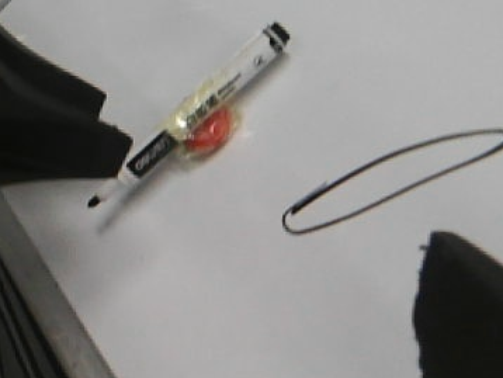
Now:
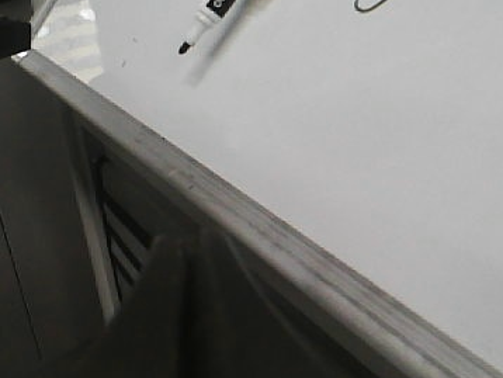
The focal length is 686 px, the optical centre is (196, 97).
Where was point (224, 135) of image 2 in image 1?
[119, 318]
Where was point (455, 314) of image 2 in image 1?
out of view
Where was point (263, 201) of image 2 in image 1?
out of view
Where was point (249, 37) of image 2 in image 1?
[167, 202]
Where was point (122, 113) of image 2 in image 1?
[18, 231]
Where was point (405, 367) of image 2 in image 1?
out of view
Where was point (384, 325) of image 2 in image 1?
out of view
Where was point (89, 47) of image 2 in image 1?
out of view
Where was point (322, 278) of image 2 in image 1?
out of view
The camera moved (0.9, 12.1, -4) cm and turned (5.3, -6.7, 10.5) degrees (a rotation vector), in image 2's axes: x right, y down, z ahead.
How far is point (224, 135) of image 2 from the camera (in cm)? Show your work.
Same point in image 1: (119, 318)
Lens distortion: small
Corrected for the turn = (119, 318) rotated by (-5.3, 6.7, -10.5) degrees = (247, 393)
Shift in y = 393 - 135 = 258 px
Pixels from centre = 393 - 97 = 296 px
Depth = (focal length * move down - pixels from centre * move ahead) / shift = (686 * 12.1 - 296 * (-4)) / 258 = (8300.6 - (-1184)) / 258 = 9484.6 / 258 = 36.8 cm
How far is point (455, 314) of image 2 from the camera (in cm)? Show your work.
Same point in image 1: out of view, so can't triangulate
Depth by eye ~ 24.5 cm
